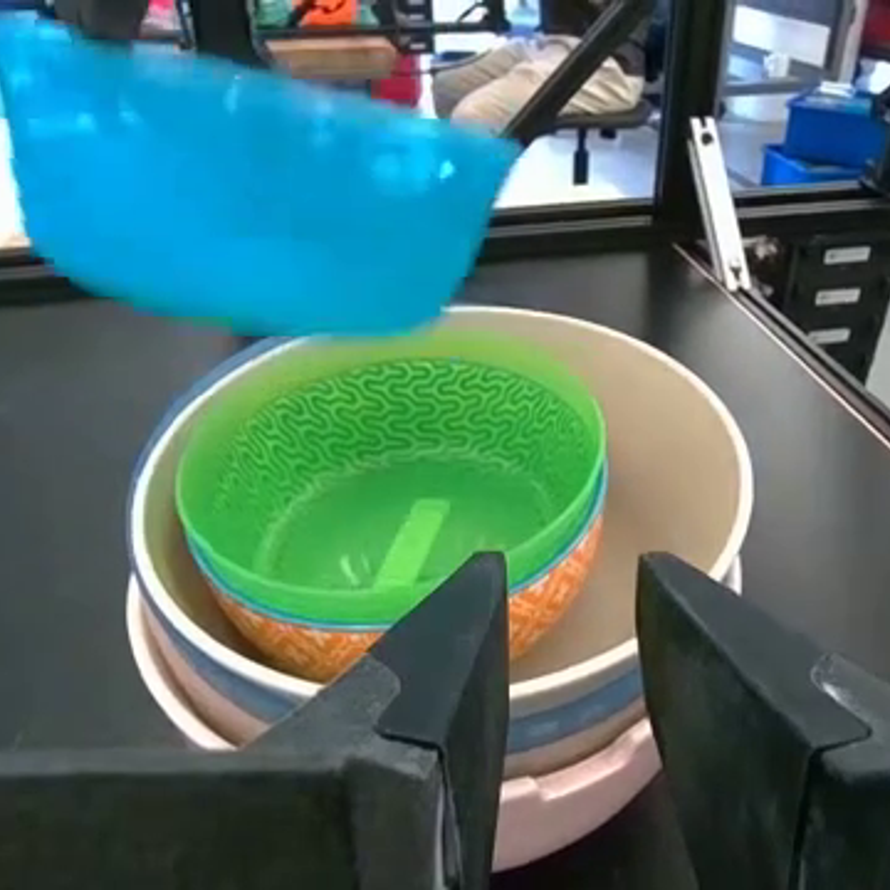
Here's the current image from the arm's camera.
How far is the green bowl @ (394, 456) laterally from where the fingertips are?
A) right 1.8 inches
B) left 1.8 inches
B

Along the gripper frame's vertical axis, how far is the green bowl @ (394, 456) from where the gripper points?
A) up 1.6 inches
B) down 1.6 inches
B

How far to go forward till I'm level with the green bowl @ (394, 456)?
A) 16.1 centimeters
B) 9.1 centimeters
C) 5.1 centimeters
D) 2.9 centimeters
A

